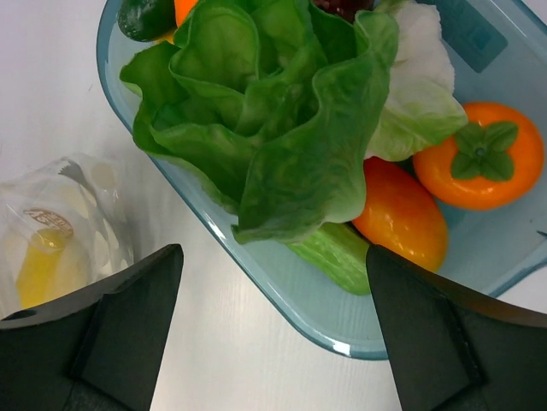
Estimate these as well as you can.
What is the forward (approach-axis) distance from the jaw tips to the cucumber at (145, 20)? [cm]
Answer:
19.2 cm
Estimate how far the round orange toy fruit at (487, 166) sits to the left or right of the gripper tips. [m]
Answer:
0.151 m to the right
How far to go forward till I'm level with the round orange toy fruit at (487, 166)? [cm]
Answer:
9.2 cm
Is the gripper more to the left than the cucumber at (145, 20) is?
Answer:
no
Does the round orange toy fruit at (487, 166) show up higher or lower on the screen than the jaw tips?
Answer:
higher
